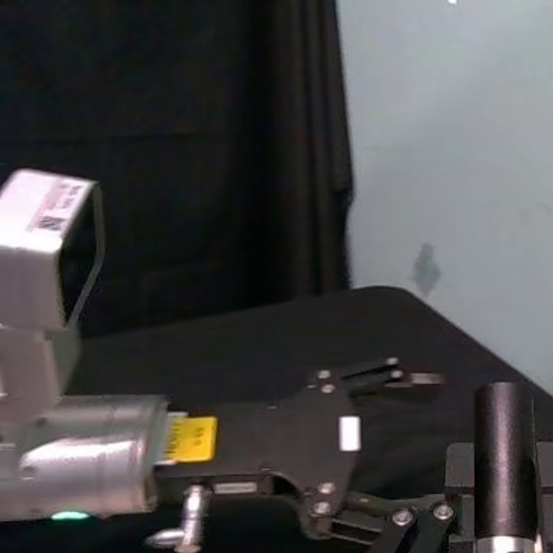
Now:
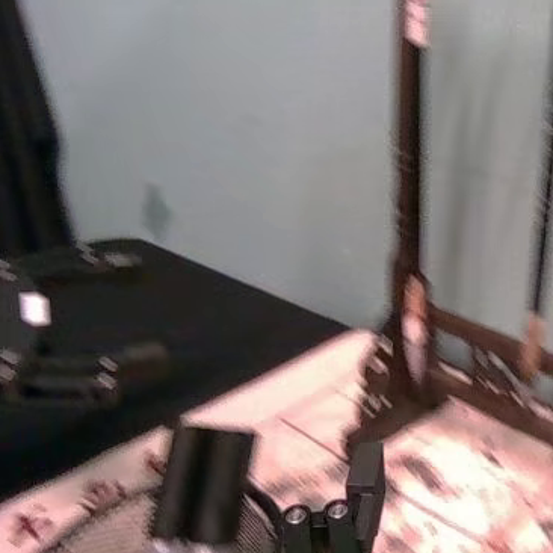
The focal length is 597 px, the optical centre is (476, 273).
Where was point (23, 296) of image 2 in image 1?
[342, 421]
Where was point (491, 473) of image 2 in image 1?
out of view
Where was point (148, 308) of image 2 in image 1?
hidden
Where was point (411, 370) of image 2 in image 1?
out of view
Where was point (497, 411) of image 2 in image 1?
out of view
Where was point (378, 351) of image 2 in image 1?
out of view
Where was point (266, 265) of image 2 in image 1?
[529, 349]
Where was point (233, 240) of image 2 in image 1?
[498, 316]
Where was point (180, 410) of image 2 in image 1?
hidden
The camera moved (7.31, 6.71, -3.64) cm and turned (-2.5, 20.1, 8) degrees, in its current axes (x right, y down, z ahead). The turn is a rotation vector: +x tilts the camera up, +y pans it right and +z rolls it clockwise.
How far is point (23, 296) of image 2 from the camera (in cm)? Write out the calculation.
In image 1: (342, 421)
Lens distortion: too large to triangulate
Depth by eye ~ 30.9 cm
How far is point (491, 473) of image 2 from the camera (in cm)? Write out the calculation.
In image 1: out of view, so can't triangulate
Depth by eye ~ 39.6 cm
